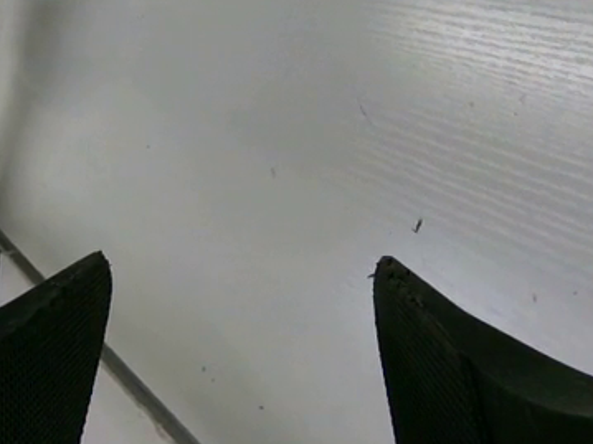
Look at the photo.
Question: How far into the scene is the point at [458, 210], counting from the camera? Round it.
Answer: 0.29m

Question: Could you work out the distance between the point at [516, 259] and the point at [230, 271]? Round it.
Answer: 0.19m

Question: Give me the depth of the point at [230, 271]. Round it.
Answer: 0.40m

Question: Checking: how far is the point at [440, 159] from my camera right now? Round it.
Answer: 0.29m

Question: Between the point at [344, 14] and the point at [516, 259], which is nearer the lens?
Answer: The point at [516, 259]

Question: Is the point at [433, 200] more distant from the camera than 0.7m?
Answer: No

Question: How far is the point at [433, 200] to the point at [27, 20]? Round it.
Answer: 0.47m

